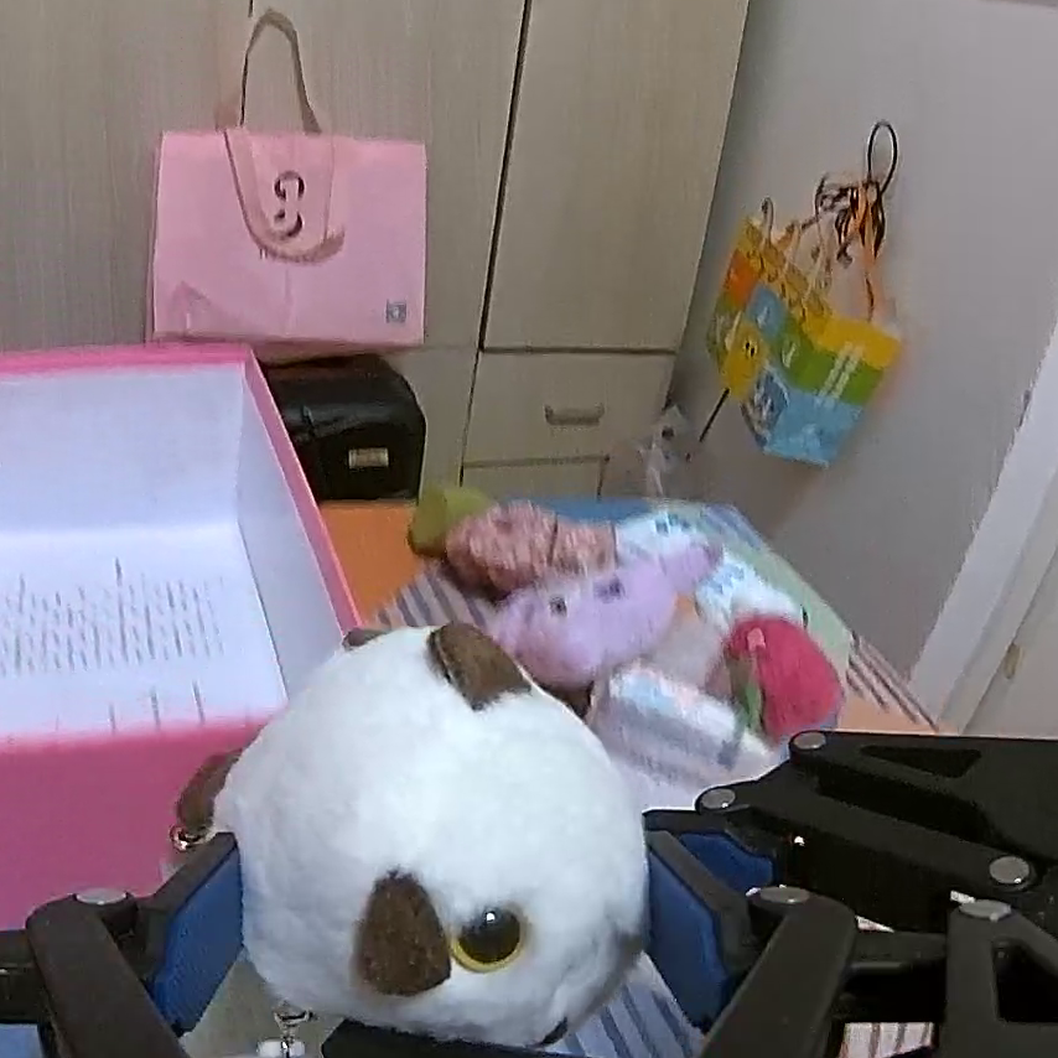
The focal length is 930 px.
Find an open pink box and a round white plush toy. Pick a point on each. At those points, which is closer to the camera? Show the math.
Open pink box: at (29, 642), depth ~ 42.1 cm
Round white plush toy: at (437, 852), depth ~ 12.8 cm
Depths: 12.8 < 42.1
Answer: round white plush toy
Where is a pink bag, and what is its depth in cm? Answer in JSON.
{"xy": [289, 233], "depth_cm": 98.3}
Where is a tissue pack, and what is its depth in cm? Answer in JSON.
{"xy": [673, 716], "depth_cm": 39.3}
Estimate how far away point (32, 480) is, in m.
0.47
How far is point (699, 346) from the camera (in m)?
1.36
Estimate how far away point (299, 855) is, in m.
0.13
